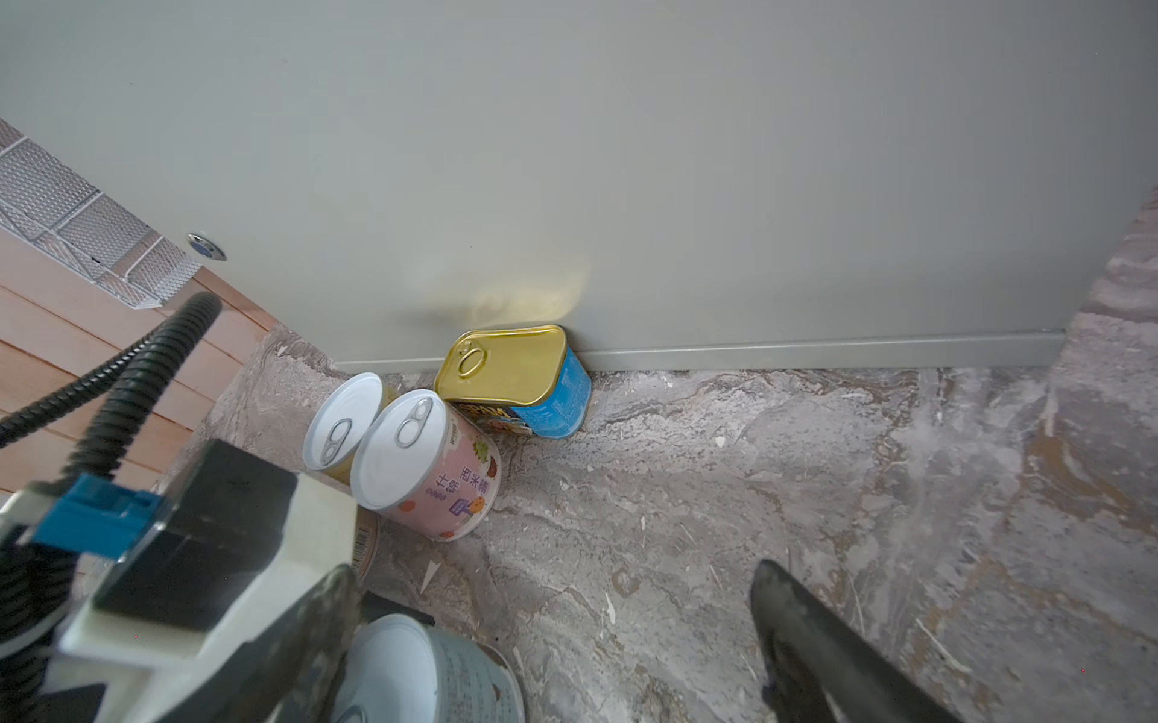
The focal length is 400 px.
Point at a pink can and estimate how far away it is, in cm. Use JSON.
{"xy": [426, 469], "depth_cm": 22.7}
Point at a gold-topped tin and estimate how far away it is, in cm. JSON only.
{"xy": [513, 375], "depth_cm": 25.5}
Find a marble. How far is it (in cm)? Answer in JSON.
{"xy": [815, 469], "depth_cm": 19.2}
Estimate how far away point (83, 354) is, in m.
0.552
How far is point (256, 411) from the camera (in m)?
0.523
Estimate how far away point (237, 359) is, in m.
0.693
